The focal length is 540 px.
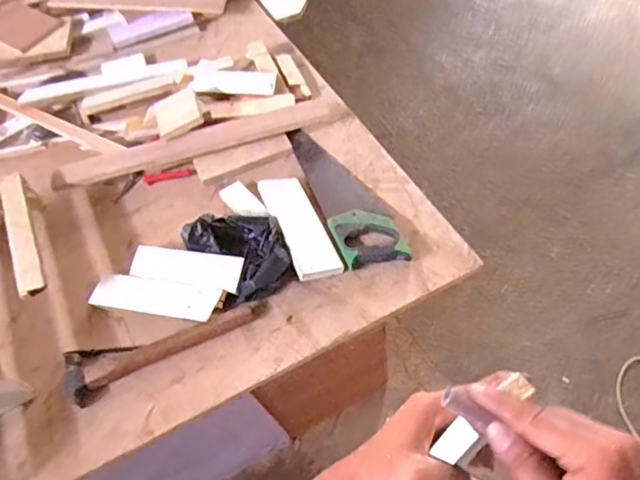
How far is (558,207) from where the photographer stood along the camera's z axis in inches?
72.42

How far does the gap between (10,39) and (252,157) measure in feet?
2.691

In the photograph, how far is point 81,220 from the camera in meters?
1.055

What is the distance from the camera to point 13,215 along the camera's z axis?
3.158 feet

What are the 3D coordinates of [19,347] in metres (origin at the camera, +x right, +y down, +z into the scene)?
(-0.497, 0.179, 0.922)

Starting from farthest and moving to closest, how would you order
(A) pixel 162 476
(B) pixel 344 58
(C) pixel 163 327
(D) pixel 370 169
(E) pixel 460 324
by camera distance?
1. (B) pixel 344 58
2. (E) pixel 460 324
3. (A) pixel 162 476
4. (D) pixel 370 169
5. (C) pixel 163 327

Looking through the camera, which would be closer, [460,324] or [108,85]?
[108,85]

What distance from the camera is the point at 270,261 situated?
0.928 metres

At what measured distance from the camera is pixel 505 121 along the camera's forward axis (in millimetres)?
2026

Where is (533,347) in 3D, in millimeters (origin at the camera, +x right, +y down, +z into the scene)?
(638, 321, 1564)

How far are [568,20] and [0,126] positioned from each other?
2143 millimetres

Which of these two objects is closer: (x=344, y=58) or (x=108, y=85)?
(x=108, y=85)

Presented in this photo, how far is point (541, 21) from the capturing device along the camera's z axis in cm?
225.6

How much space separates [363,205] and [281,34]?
57.6 centimetres

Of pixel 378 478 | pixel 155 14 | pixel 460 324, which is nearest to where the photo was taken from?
pixel 378 478

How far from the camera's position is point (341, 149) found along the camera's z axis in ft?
3.628

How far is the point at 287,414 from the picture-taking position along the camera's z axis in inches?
52.37

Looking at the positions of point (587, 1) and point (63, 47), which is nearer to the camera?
point (63, 47)

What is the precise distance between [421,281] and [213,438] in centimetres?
70.1

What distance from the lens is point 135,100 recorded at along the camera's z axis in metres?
1.218

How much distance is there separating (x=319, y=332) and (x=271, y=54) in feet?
2.351

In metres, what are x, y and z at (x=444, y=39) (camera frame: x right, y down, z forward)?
(0.543, -0.873, 2.305)

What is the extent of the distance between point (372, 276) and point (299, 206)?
0.202 metres
